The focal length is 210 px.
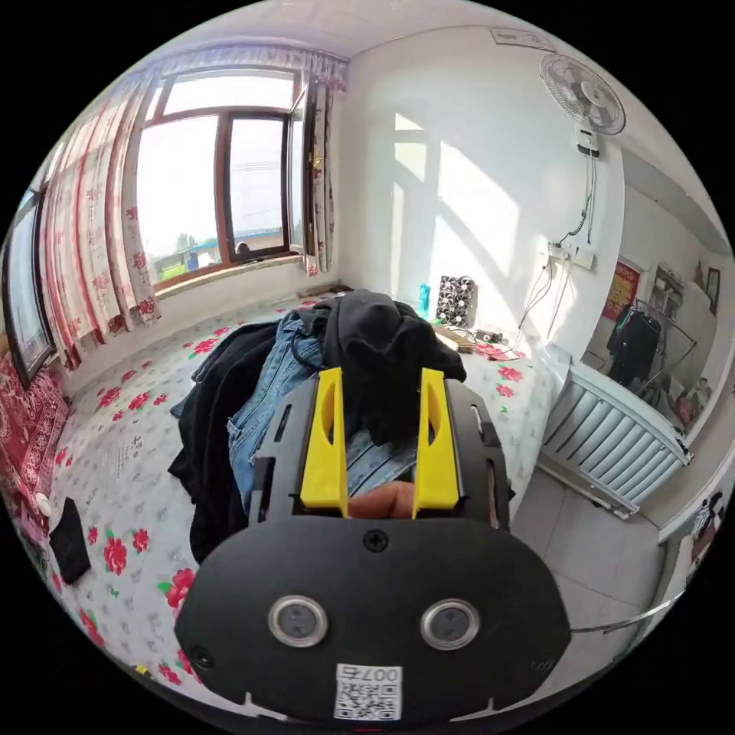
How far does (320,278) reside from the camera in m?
2.167

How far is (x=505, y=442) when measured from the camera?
0.796 meters

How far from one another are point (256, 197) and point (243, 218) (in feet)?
0.769

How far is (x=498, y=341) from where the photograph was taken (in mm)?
1484

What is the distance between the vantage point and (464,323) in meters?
1.558

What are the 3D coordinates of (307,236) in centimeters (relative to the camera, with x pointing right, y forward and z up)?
(-55.7, 161.5, 123.5)

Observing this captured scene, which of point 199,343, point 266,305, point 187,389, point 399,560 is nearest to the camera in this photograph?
point 399,560

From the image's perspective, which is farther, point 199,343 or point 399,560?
point 199,343

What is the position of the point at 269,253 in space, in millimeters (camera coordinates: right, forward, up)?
(-1022, 1818, 1241)

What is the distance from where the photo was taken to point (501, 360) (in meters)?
1.301

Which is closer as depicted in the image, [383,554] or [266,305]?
[383,554]

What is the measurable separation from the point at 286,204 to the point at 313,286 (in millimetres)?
930

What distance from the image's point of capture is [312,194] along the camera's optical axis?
54.46 inches

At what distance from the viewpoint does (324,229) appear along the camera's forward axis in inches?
66.07

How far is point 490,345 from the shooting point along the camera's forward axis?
144.5 centimetres

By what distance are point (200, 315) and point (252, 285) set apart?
55.4cm

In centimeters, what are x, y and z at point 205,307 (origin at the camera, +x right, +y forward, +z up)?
(-147.4, 152.9, 61.5)

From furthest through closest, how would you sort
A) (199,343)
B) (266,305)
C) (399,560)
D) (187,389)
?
(266,305), (199,343), (187,389), (399,560)

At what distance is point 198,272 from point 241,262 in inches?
16.71

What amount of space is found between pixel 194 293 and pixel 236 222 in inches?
30.76

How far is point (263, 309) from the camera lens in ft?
6.019

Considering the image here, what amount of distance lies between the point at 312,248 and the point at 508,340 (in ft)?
6.138

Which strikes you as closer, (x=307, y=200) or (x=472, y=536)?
(x=472, y=536)
